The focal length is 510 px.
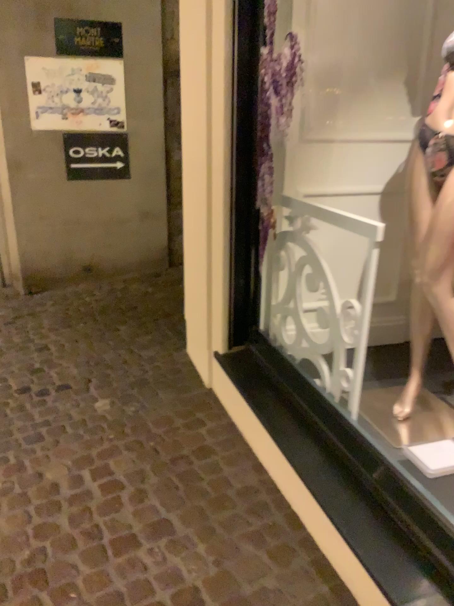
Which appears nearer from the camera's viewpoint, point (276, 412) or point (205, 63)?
point (276, 412)

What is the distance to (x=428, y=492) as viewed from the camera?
1.57 meters

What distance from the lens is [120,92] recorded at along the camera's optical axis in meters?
4.43

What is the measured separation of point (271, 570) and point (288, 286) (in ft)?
4.00

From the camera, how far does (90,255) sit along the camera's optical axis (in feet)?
15.6

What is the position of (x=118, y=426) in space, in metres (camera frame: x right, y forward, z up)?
(-0.52, 2.44, -0.62)

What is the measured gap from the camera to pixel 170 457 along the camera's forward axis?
2201 mm

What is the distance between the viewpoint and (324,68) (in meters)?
2.13

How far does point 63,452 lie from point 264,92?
1761 mm

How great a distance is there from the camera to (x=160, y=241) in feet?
16.3

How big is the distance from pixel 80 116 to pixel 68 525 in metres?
3.55

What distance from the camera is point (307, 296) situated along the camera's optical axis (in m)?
2.33

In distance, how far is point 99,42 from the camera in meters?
4.24

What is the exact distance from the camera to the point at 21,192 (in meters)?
4.39

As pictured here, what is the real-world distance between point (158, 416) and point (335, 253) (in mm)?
1179

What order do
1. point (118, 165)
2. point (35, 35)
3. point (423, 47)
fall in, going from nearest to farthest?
point (423, 47), point (35, 35), point (118, 165)

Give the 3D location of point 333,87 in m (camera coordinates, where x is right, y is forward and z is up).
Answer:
(0.46, 2.17, 0.89)

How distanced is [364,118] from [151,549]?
75.8 inches

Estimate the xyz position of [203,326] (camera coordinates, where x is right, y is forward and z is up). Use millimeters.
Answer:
(-123, 2746, -164)

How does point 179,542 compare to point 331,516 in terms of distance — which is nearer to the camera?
point 331,516

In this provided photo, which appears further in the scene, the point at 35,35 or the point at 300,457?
the point at 35,35

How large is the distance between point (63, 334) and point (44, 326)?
25 cm

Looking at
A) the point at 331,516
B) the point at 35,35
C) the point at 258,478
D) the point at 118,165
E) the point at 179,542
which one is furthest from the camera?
the point at 118,165
